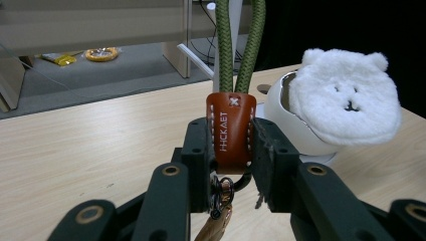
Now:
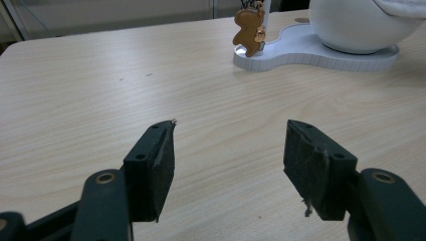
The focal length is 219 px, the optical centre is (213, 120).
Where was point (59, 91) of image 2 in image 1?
[14, 220]
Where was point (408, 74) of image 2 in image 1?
[344, 175]
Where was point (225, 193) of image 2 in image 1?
out of view
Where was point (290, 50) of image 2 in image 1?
hidden
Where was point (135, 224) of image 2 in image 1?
out of view
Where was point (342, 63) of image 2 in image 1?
hidden
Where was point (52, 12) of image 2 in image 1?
[14, 32]
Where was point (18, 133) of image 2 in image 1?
out of view
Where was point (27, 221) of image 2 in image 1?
out of view
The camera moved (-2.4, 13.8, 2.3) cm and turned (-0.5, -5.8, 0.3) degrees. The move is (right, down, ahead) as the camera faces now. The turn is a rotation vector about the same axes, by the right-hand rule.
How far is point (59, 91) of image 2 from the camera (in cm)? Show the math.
Same point in image 1: (14, 220)
Lens distortion: small
Without the rotation = (14, 220) rotated by (0.5, 5.8, -0.3) degrees = (52, 211)
Disparity in y = 211 - 91 = 120 px
Pixels from centre = 211 - 120 = 91 px
Depth = (focal length * move down - pixels from centre * move ahead) / disparity = (219 * 13.8 - 91 * 2.3) / 120 = (3022.2 - 209.3) / 120 = 2812.9 / 120 = 23.4 cm
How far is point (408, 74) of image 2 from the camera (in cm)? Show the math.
Same point in image 1: (344, 175)
Lens distortion: small
Without the rotation = (344, 175) rotated by (0.5, 5.8, -0.3) degrees = (376, 176)
Disparity in y = 176 - 74 = 102 px
Pixels from centre = 176 - 120 = 56 px
Depth = (focal length * move down - pixels from centre * move ahead) / disparity = (219 * 13.8 - 56 * 2.3) / 102 = (3022.2 - 128.8) / 102 = 2893.4 / 102 = 28.4 cm
